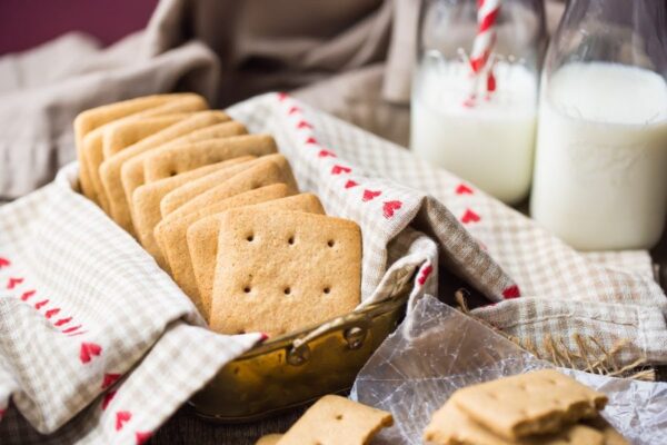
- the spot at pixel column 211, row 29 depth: 85.4 cm
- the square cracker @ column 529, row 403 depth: 54.1 cm
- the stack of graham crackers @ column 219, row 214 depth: 63.3 cm
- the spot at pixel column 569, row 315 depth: 63.9 cm
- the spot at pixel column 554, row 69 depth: 71.3 cm
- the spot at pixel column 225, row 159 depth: 69.4 cm
